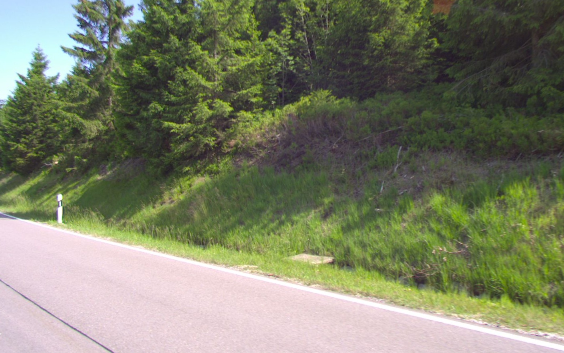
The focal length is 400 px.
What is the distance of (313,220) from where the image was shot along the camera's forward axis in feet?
30.8

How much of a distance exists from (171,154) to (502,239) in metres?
11.3

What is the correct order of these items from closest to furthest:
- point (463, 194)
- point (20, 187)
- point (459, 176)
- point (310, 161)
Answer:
point (463, 194) → point (459, 176) → point (310, 161) → point (20, 187)

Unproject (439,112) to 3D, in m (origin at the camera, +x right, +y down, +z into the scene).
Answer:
(4.16, -1.64, 10.37)

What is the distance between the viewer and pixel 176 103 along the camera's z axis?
1566 cm

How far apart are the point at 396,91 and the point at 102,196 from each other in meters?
13.7

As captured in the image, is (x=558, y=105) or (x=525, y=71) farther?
(x=525, y=71)

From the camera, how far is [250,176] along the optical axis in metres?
12.6

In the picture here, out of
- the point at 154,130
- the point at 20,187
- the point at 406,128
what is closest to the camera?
the point at 406,128

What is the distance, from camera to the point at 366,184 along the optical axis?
971 centimetres

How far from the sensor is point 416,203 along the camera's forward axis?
27.5 feet

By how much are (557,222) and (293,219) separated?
5.52m

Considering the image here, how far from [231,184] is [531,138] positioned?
826cm

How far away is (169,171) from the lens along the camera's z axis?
54.3 ft

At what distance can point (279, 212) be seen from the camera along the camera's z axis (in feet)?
34.3

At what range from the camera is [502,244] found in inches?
255

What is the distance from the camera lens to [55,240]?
10.4m

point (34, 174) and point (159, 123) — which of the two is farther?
point (34, 174)

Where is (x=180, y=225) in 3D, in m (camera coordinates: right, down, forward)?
(-3.09, 1.45, 12.27)

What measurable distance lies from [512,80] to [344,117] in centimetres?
472

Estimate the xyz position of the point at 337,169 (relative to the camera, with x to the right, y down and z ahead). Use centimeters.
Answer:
(151, -18, 1073)

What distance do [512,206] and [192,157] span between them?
1226cm

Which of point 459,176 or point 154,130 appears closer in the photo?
point 459,176
